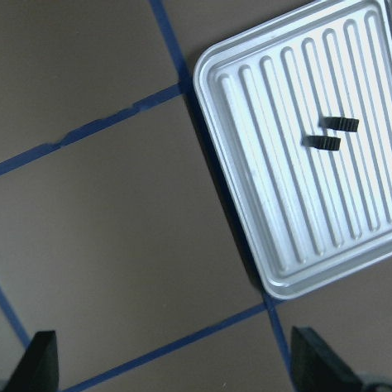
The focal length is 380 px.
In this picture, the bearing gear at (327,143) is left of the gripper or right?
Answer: Right.
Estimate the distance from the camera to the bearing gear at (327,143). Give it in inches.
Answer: 14.2 inches.
